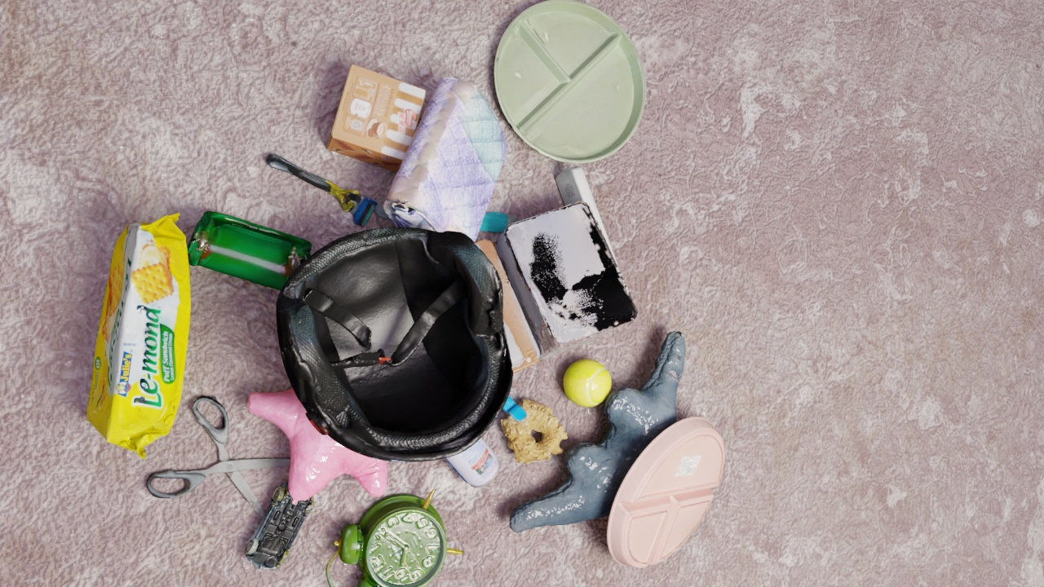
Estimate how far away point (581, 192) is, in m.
1.020
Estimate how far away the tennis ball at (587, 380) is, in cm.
101.9
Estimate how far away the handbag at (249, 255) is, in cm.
85.2
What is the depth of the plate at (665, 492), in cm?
101.5
